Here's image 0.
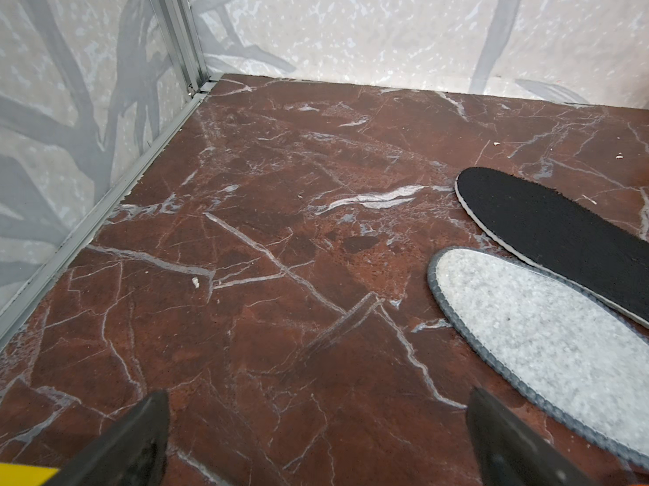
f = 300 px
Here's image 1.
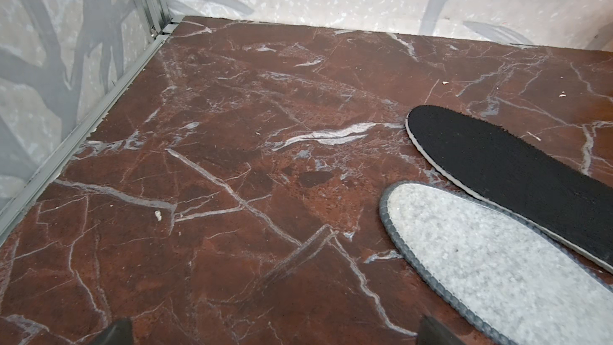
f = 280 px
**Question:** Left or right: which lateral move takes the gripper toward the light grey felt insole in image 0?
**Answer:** Right

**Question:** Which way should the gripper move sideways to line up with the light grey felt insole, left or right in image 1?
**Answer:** Right

